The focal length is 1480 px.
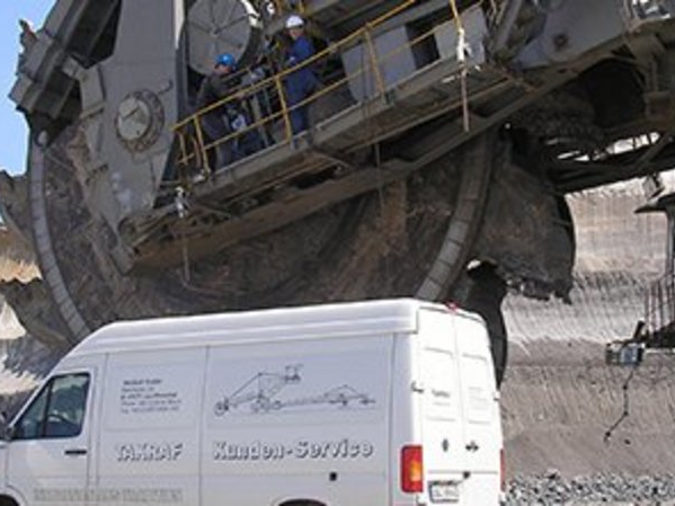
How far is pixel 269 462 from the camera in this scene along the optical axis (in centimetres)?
944

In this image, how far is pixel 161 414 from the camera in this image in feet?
33.0

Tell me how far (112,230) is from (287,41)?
3.27m

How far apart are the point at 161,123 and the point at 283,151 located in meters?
1.85

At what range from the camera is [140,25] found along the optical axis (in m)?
16.8

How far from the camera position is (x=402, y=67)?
1439 centimetres

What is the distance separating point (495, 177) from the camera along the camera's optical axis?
1572cm

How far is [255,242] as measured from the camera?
1731 centimetres

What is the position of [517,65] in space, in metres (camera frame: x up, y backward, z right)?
(1.72, -13.61, 1.66)

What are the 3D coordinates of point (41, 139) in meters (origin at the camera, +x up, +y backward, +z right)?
(1.43, -18.62, -3.73)

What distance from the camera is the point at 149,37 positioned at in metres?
16.7

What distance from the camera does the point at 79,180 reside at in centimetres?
1792

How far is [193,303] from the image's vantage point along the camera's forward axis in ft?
57.4

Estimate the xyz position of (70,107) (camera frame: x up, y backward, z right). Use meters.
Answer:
(1.84, -18.75, -3.39)

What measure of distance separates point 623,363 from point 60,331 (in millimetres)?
9112

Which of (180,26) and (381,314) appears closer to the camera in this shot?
(381,314)

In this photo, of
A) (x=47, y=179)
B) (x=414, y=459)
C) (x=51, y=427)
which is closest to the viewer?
(x=414, y=459)

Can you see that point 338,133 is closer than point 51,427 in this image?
No

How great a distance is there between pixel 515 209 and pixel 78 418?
21.5ft

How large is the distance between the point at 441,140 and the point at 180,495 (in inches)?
262

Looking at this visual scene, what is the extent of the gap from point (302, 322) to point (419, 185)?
6656mm

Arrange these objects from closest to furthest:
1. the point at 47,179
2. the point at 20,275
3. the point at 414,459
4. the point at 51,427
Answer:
the point at 414,459 < the point at 51,427 < the point at 47,179 < the point at 20,275

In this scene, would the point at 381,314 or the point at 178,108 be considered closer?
the point at 381,314
